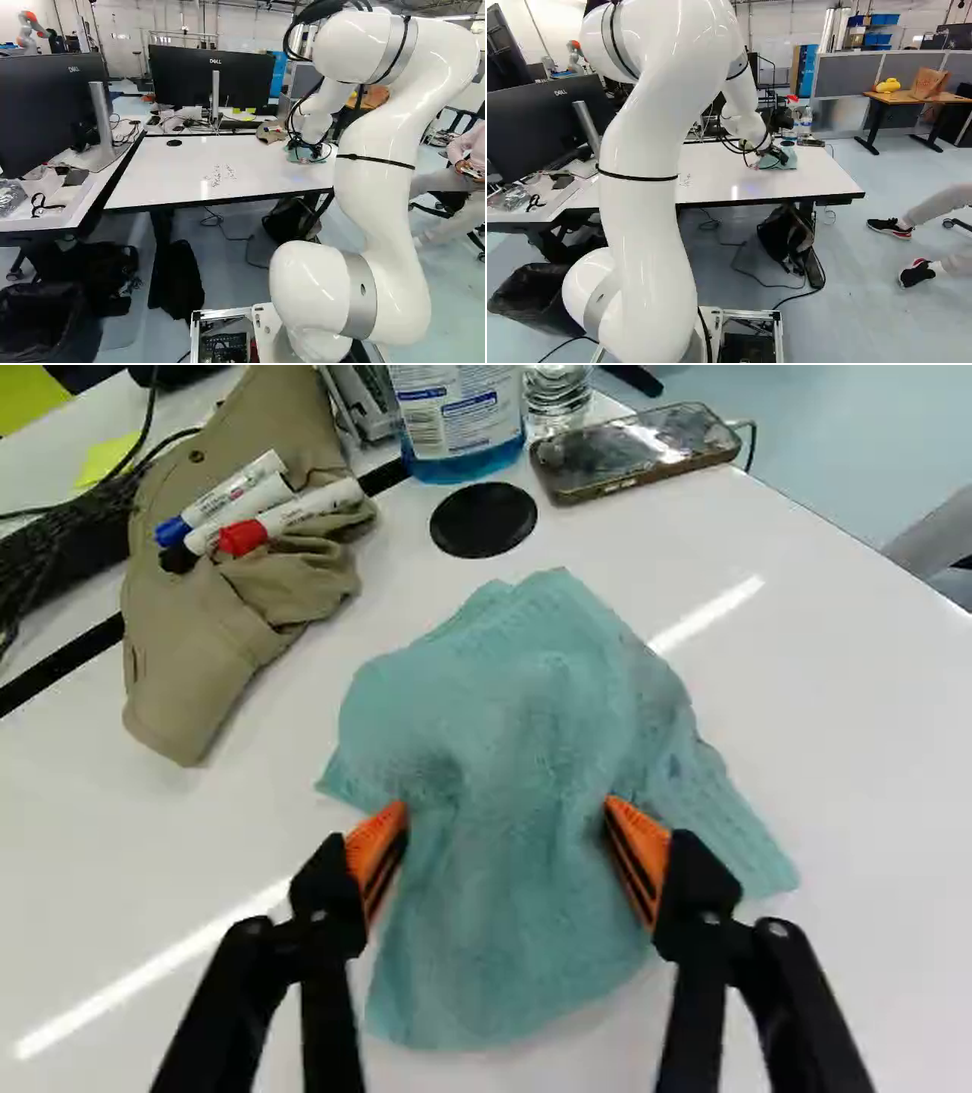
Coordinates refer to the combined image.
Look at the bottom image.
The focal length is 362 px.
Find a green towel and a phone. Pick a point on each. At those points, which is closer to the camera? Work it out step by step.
Green towel: at (525, 721), depth ~ 17.2 cm
Phone: at (638, 450), depth ~ 29.7 cm
Compare the depths: 17.2 < 29.7
Answer: green towel
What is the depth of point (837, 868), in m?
0.175
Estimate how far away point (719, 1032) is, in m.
0.083
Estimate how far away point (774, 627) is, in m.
0.232
